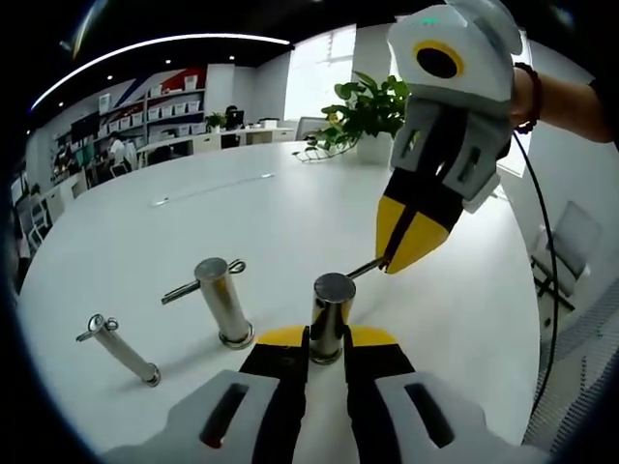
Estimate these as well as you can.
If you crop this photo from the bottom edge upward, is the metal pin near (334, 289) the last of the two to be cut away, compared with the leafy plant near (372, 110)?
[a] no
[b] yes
a
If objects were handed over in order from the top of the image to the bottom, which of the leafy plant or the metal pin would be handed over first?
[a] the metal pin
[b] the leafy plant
b
